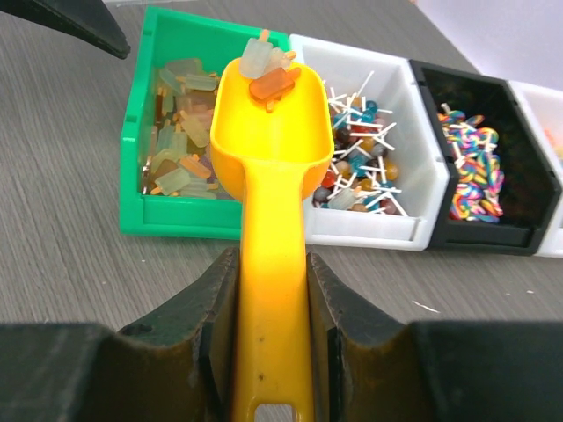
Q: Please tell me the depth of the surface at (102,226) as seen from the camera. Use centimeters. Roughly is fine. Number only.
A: 29
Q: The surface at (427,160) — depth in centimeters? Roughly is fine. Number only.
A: 31
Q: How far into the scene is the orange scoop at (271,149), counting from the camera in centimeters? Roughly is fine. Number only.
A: 21
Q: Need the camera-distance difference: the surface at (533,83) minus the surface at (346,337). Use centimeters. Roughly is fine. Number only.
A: 46
